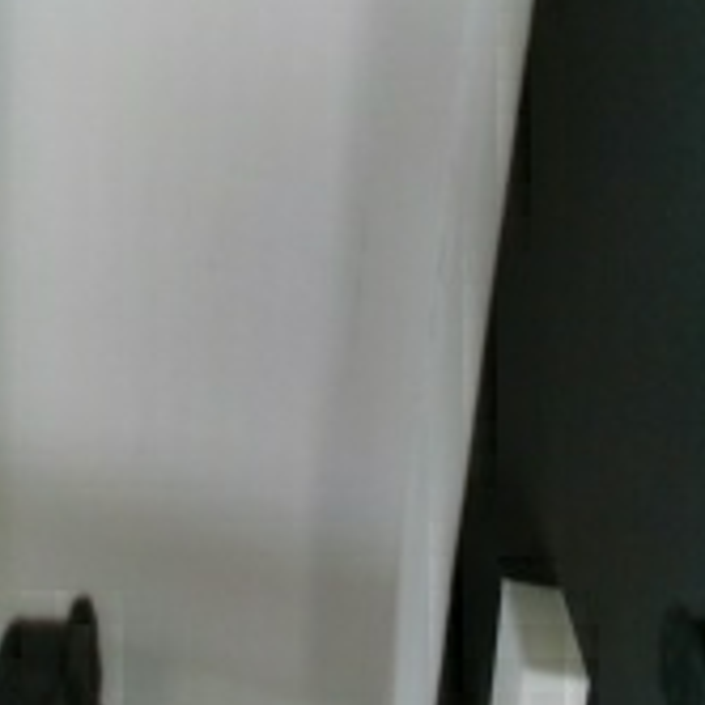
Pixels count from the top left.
(1) From the camera's point of view, which is nearer: the spot at pixel (231, 108) or the spot at pixel (583, 605)?
Solution: spot at pixel (231, 108)
(2) what depth is the spot at pixel (329, 592) at
Answer in m. Digits only.
Solution: 0.244
(3) How far is the spot at pixel (320, 660) beyond the spot at pixel (324, 167) as seen from the camera in m? Digits only.
Solution: 0.035
(4) What distance is the spot at pixel (265, 286) from the camera at in m? Digits only.
Solution: 0.222
(5) How far does the spot at pixel (227, 252) lie from the point of view of this shot in m? Digits only.
Solution: 0.220
(6) How far off is the spot at pixel (324, 167) from the spot at pixel (320, 660) in m? Digits only.
Solution: 0.104
